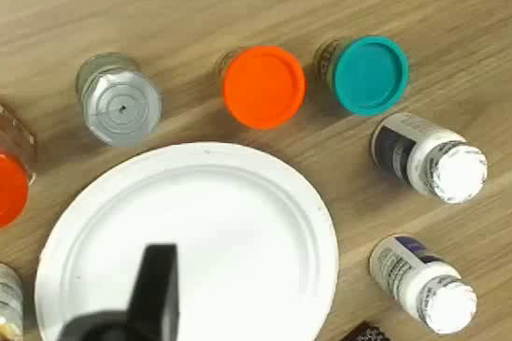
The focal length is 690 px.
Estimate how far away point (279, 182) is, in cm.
47.8
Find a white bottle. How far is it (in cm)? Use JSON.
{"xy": [412, 274], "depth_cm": 49.2}
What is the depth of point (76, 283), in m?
0.465
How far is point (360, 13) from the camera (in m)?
0.475
